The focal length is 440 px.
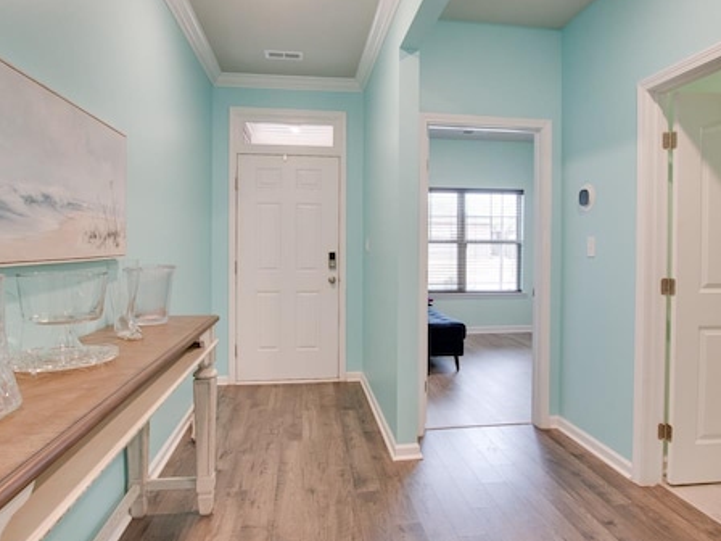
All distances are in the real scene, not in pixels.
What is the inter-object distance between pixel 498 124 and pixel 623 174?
833 millimetres

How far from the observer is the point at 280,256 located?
3.88 m

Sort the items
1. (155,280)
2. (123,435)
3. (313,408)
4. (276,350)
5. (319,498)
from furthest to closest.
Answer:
(276,350) → (313,408) → (319,498) → (155,280) → (123,435)

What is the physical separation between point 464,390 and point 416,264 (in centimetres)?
175

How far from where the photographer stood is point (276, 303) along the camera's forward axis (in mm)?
3898

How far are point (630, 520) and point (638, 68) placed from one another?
2.20 m

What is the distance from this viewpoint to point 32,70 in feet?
4.20

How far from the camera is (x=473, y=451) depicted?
2648 millimetres

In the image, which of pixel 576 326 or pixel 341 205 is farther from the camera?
pixel 341 205

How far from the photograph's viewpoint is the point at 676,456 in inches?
87.2

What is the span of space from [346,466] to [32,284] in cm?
182

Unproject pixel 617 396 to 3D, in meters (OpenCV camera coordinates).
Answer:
(1.43, 0.70, 2.41)

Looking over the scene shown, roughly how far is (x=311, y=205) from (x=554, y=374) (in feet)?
7.75

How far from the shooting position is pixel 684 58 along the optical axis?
1926 mm

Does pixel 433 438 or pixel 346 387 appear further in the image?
pixel 346 387

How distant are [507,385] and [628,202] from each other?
85.0 inches

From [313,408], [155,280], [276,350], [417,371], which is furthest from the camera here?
[276,350]

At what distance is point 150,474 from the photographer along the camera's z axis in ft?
7.62

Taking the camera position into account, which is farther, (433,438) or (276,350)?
(276,350)

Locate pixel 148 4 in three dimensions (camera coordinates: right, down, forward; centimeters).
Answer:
(-107, -135, 218)

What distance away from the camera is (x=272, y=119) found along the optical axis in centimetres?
379

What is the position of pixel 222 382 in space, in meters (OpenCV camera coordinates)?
(-1.19, 0.96, 3.86)

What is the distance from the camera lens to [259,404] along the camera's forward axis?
3.39 meters
